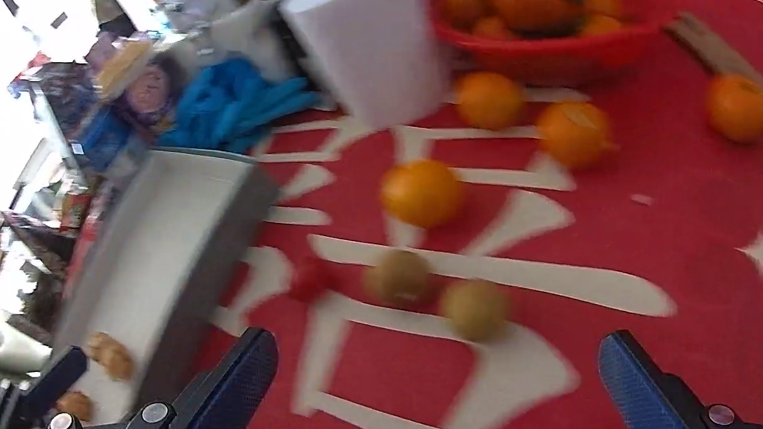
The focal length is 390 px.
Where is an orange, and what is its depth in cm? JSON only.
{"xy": [423, 193], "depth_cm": 17.7}
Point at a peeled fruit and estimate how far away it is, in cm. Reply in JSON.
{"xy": [475, 306], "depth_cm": 14.3}
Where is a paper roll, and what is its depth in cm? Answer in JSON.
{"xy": [360, 17], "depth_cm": 18.7}
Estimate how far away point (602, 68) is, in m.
0.195
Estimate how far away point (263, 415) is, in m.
0.167
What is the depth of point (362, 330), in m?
0.178
